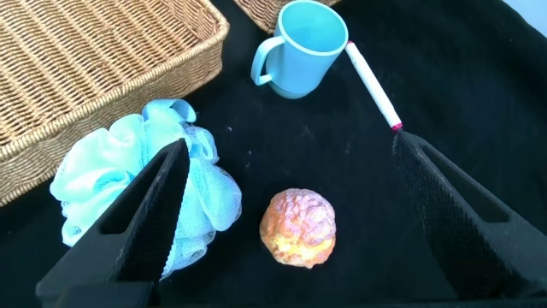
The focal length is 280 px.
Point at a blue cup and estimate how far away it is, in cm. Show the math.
Pixel: (299, 54)
Endpoints: (274, 34), (328, 67)
Span in the image = √((328 - 274)² + (67 - 34)²) = 63 px
Actual span ≈ 6.8 cm
Depth = focal length · actual span / span in the image = 280 · 6.8 / 63 = 30.2 cm
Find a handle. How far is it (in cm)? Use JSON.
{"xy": [276, 41], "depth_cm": 27.7}
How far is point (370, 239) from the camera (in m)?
0.31
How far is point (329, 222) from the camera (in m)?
0.26
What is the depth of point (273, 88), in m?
0.36
